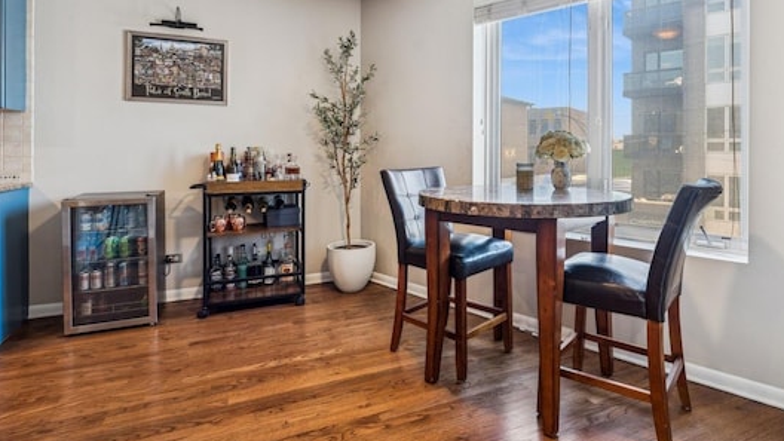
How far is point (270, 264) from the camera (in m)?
4.051
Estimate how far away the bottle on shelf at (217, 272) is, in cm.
383.5
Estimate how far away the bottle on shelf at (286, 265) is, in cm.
405.7
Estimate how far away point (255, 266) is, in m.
3.995
